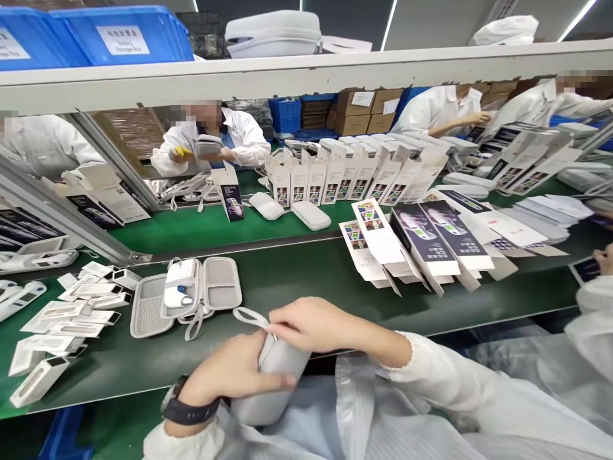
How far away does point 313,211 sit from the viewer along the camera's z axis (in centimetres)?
69.3

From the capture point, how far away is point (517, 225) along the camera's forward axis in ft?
1.719

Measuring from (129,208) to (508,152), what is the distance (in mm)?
1443

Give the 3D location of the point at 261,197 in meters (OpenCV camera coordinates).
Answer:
(-0.165, -0.157, 0.713)

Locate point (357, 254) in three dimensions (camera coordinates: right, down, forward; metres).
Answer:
(0.119, 0.079, 0.497)

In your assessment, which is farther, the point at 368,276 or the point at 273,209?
the point at 273,209

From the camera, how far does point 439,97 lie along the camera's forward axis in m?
1.023

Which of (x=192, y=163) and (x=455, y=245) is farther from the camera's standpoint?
(x=192, y=163)

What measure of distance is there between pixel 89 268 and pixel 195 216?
15.05 inches

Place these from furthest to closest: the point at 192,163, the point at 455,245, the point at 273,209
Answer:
the point at 192,163
the point at 273,209
the point at 455,245

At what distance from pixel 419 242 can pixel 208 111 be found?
0.944 m

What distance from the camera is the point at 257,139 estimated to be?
86.6cm

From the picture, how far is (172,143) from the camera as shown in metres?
0.770

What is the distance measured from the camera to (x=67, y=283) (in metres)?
0.425

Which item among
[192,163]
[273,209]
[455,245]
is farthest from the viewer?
[192,163]

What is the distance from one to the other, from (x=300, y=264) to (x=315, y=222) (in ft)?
0.626

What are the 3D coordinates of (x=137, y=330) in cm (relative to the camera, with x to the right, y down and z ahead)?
(-34.6, 27.4, 36.7)

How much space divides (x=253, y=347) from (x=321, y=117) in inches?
142.20

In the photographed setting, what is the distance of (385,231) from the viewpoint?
17.57 inches

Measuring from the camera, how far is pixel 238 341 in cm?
30.0

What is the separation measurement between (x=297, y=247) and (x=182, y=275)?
1.027 ft

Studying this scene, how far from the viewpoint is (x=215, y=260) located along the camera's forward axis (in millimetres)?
498
